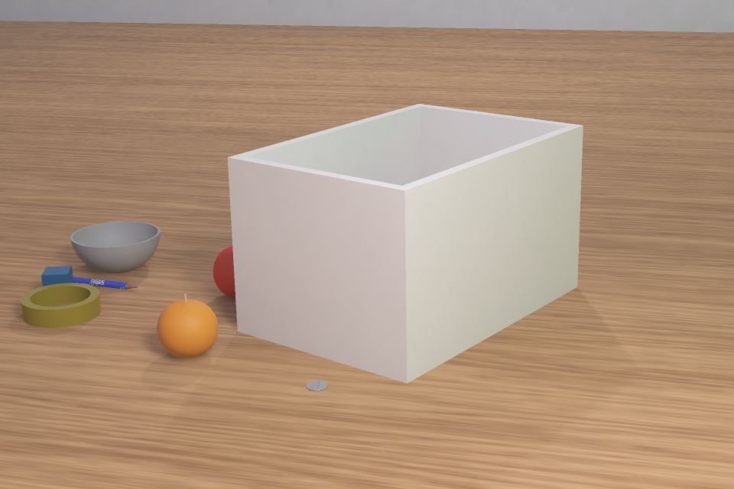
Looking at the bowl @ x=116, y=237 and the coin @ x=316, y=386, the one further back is the bowl.
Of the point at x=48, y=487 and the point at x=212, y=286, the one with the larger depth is the point at x=212, y=286.
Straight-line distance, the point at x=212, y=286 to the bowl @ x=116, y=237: 0.2 m.
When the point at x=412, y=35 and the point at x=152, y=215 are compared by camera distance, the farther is the point at x=412, y=35.
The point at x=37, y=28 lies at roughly 4.2 m from the camera.
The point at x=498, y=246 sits 1.4 m from the camera.
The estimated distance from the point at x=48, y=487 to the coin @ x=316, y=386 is 0.3 m.
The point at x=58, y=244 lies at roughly 1.8 m from the camera.
